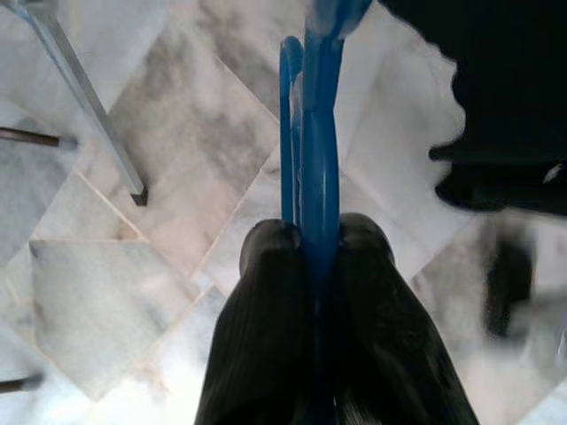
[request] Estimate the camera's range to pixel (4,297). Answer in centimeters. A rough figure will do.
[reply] 68 cm
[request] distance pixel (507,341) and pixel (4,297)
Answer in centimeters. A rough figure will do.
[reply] 91 cm
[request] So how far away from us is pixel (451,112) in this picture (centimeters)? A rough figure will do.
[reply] 63 cm
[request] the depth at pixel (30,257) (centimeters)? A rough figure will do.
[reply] 67 cm
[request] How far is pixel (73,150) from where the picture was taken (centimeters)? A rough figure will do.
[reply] 67 cm
